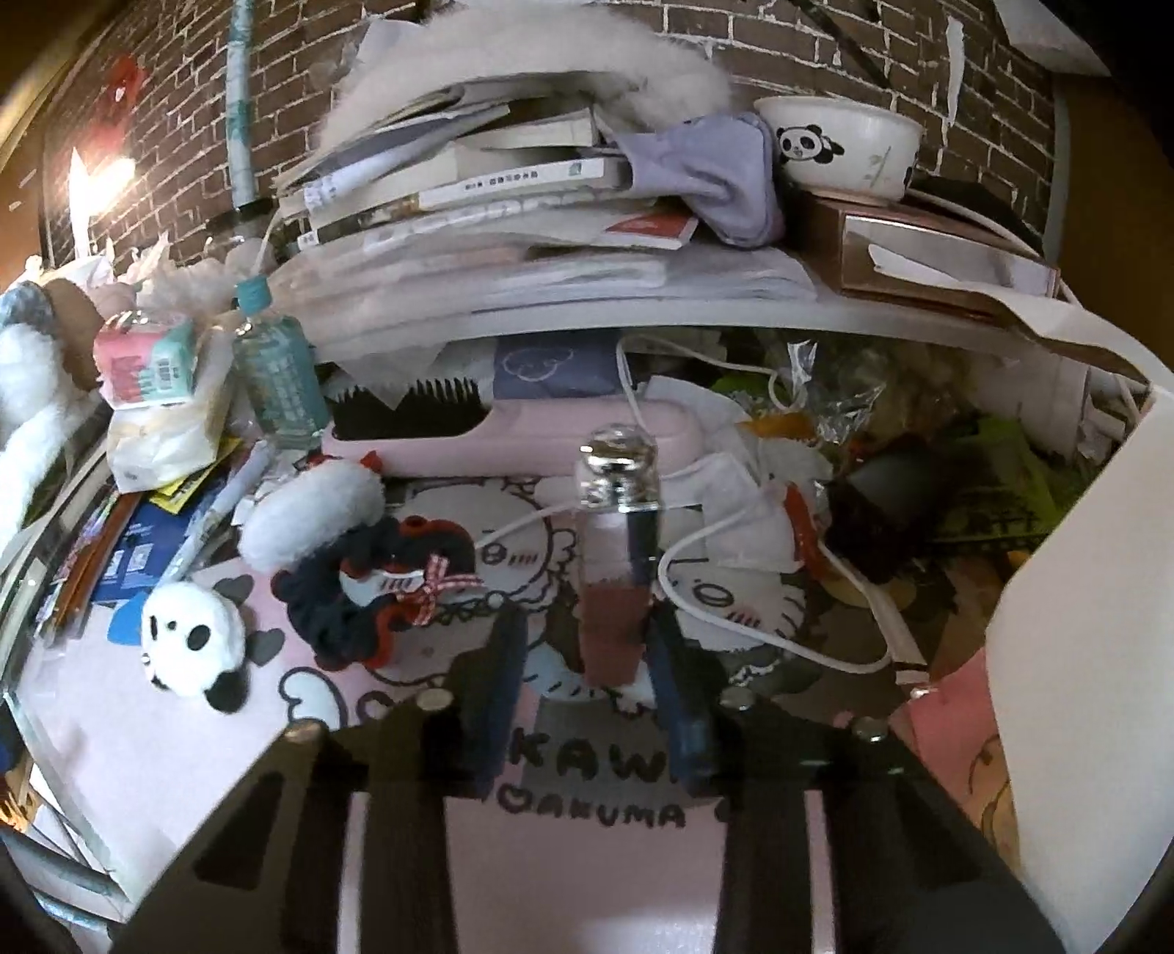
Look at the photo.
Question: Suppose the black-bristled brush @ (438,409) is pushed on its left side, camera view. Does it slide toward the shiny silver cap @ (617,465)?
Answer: yes

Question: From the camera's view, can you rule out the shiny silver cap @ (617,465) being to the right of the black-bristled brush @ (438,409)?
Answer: no

